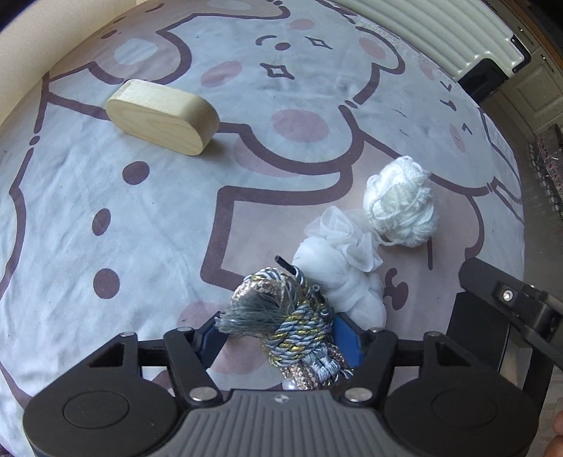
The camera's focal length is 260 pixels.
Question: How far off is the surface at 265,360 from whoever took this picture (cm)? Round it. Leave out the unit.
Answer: 16

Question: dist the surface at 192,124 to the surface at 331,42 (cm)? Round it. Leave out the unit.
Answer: 25

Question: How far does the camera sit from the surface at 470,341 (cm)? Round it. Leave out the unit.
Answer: 17

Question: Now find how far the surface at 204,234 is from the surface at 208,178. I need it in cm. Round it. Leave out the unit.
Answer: 4

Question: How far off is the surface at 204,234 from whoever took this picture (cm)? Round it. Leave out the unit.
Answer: 17

